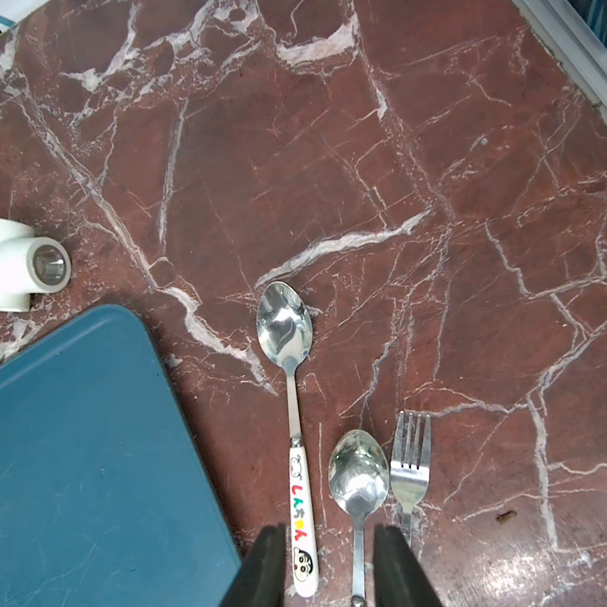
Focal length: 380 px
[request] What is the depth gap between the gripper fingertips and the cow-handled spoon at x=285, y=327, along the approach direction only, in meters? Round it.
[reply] About 0.16 meters.
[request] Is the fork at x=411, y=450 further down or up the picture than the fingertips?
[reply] Up.
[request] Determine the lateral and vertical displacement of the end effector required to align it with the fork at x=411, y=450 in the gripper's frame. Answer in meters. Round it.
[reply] 0.05 meters to the right, 0.08 meters down.
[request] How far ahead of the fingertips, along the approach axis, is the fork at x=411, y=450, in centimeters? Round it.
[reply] About 12 centimeters.
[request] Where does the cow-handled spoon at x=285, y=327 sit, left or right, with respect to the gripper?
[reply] Left.
